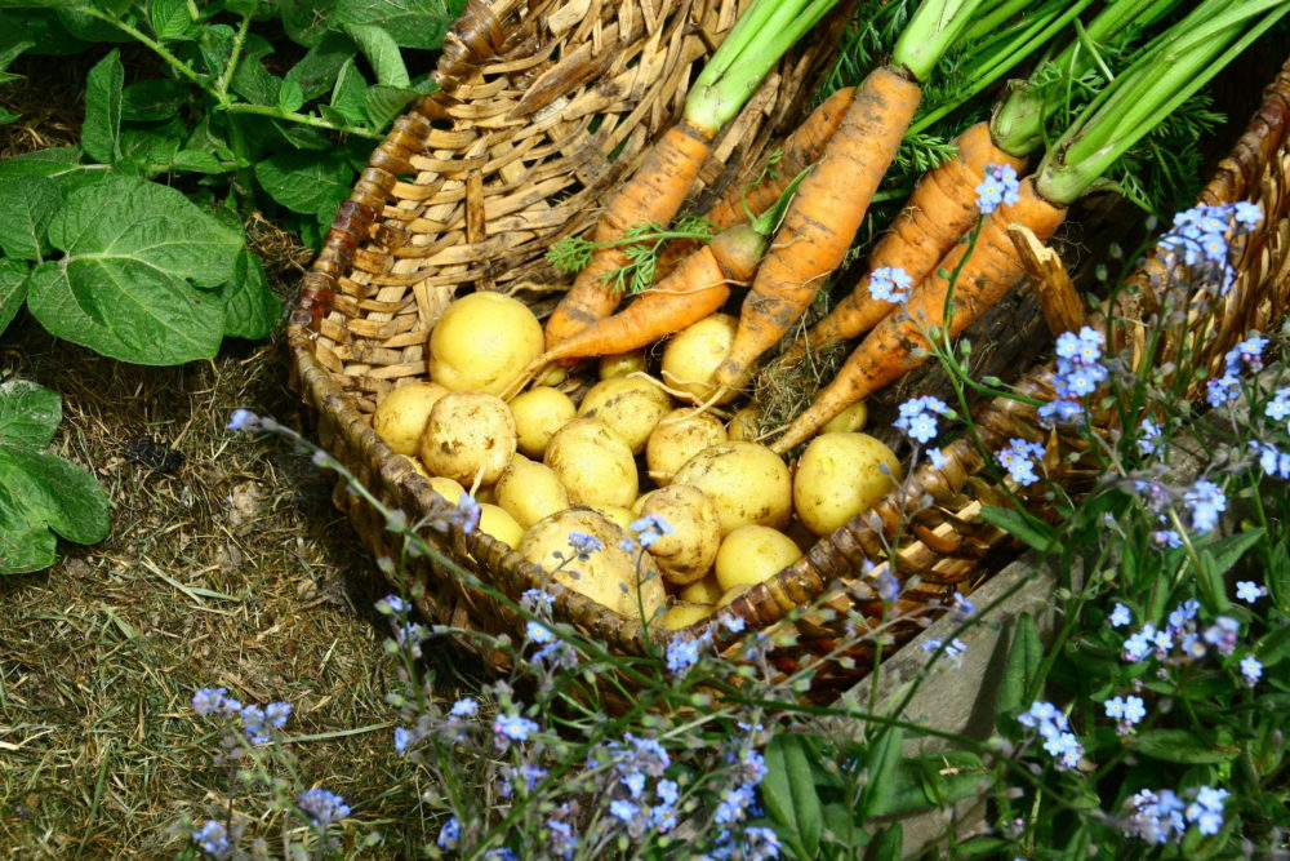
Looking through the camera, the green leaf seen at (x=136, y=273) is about 0.90 m away.
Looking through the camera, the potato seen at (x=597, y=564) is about 0.81 m away.
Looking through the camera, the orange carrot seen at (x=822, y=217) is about 0.91 m away.
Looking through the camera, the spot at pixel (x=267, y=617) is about 0.91 m away.
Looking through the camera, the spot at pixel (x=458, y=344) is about 0.91 m away.
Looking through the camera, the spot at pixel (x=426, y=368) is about 0.96 m away.
